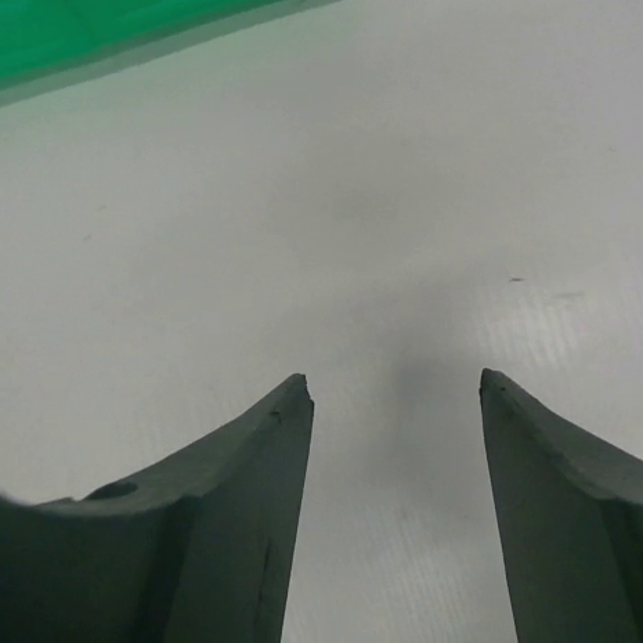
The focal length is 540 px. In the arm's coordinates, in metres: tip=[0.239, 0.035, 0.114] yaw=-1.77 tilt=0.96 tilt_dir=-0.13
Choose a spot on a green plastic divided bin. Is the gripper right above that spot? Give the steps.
Green plastic divided bin: at (18, 26)
Spot straight below the gripper: (419, 371)
Offset right in the picture ≈ -0.175 m
Offset up in the picture ≈ 0.153 m
Picture right, in the arm's axes = (cos(yaw), sin(yaw)) = (cos(-1.77), sin(-1.77)) = (-0.198, -0.980)
Picture up, in the arm's axes = (-sin(yaw), cos(yaw)) = (0.980, -0.198)
Move = offset right × picture right + offset up × picture up = -0.175 × (-0.198, -0.980) + 0.153 × (0.980, -0.198) = (0.185, 0.141) m
Target = tip + move = (0.239, 0.035) + (0.185, 0.141) = (0.424, 0.176) m
Distance to move = √(0.185² + 0.141²) = 0.233 m
Lined up (within 0.02 m)? 0.233 ≥ 0.02, so no
